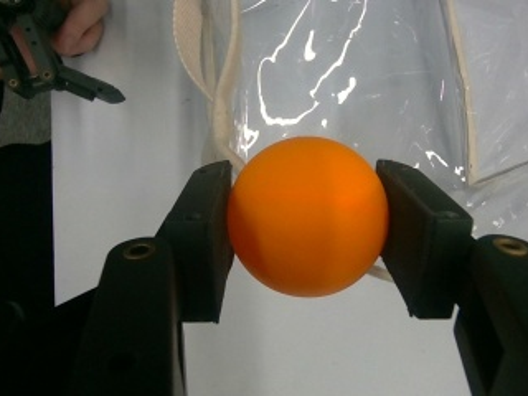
Input: Before I do anything, I need to know how wide the smooth orange ball is.
Output: 43 mm.
Input: how far away is the smooth orange ball from the camera in this shot
Output: 90 mm.
